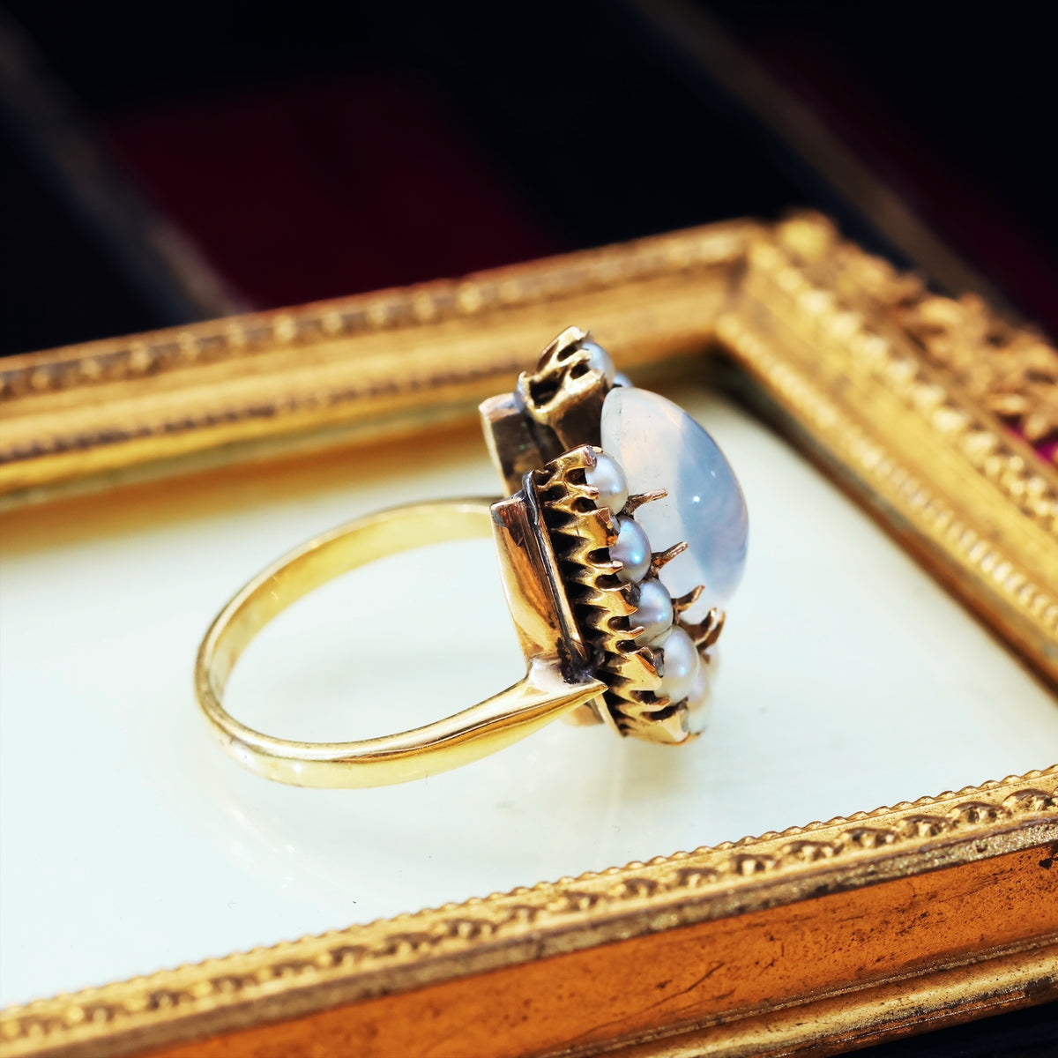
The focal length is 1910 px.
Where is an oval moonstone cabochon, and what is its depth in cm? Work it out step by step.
Location: (689, 496)
Edges: (629, 386), (729, 598)
Span in the image = sqrt((729 - 629)^2 + (598 - 386)^2) = 234 px
Physical span: about 1.1 cm
Depth = focal length * physical span / span in the image = 1910 * 1.1 / 234 = 9.0 cm
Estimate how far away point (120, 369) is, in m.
0.111
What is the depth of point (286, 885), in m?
0.088
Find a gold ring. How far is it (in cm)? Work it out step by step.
Location: (550, 572)
Edges: (228, 750), (728, 471)
Span in the image = sqrt((728 - 228)^2 + (750 - 471)^2) = 573 px
Physical span: about 2.7 cm
Depth = focal length * physical span / span in the image = 1910 * 2.7 / 573 = 9.0 cm
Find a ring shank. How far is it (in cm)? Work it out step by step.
Location: (395, 747)
Edges: (201, 645), (601, 689)
Span in the image = sqrt((601 - 201)^2 + (689 - 645)^2) = 402 px
Physical span: about 1.9 cm
Depth = focal length * physical span / span in the image = 1910 * 1.9 / 402 = 9.0 cm
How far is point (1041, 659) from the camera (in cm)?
10.0
